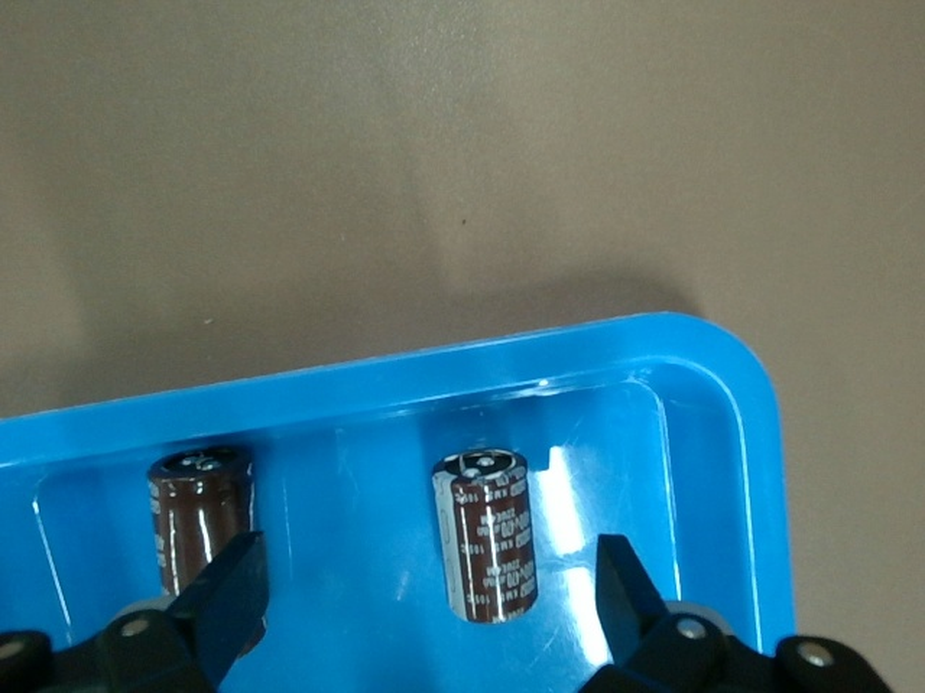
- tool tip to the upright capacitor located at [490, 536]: 1.9 centimeters
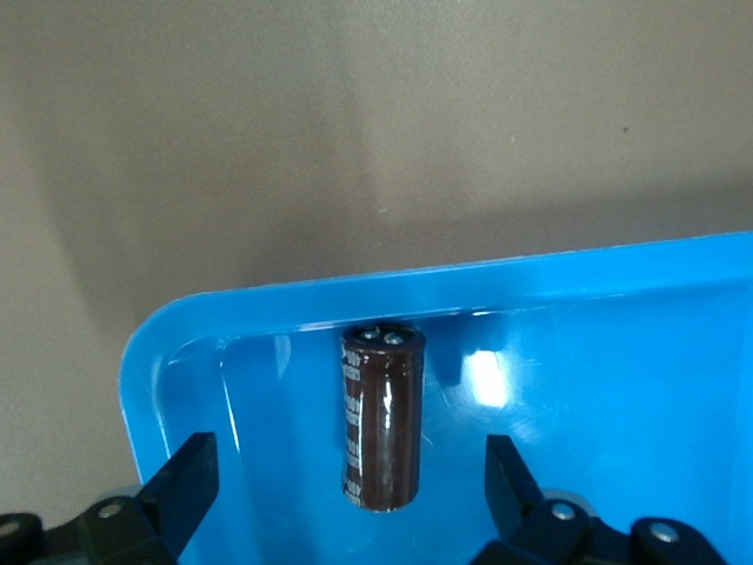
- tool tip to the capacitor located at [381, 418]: 2.3 centimeters
